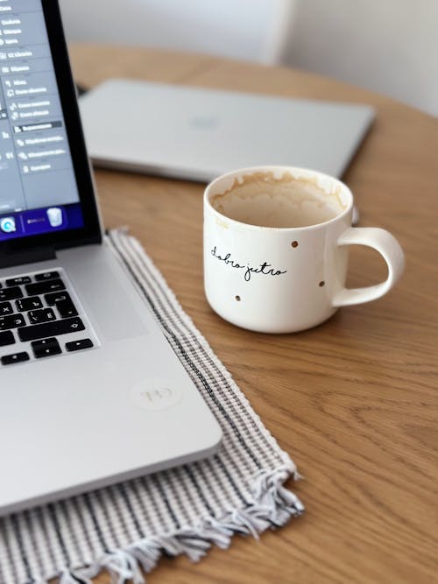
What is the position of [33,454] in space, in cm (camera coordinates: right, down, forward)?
(-11, 10, 43)

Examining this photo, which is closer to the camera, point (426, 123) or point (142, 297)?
point (142, 297)

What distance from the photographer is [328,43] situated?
4.51 feet

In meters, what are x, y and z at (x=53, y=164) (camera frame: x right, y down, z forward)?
(-0.14, -0.11, 0.64)

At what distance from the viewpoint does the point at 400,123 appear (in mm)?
1012

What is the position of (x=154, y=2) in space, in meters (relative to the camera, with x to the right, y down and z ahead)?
(-0.18, -0.80, 2.02)

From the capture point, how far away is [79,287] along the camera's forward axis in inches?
23.8

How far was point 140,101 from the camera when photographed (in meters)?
0.98

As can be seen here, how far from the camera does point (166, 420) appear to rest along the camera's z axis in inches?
18.0

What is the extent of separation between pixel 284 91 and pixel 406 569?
83 centimetres

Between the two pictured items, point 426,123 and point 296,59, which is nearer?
point 426,123

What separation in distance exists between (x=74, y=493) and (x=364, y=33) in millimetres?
1147

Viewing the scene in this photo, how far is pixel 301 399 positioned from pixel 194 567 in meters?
0.16

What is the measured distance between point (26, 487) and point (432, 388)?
30cm

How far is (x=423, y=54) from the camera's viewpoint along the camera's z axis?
1297 mm

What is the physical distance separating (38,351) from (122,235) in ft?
0.76

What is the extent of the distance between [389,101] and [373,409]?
0.68m

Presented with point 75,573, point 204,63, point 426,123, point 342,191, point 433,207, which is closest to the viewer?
point 75,573

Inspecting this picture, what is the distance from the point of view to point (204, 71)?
3.84 ft

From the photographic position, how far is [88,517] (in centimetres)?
42

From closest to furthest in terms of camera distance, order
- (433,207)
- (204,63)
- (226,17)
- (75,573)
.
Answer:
(75,573) → (433,207) → (204,63) → (226,17)

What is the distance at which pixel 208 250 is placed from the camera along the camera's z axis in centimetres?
59
